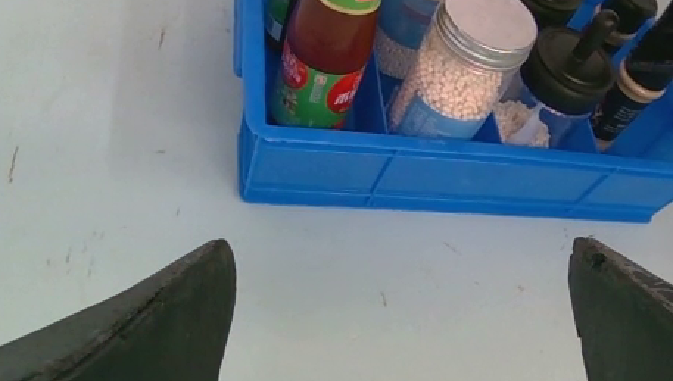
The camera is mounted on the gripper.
How far off is the blue tray seen at (x=442, y=178) from the spot at (x=445, y=240)?

5.3cm

How far does the spot at (x=53, y=181) sit from the spot at (x=190, y=159)?

8.1cm

From this vantage point, how far off is the blue tray seen at (x=442, y=178)?

41.8cm

Give the depth of the spot at (x=53, y=181) relative to the camera.

40.1cm

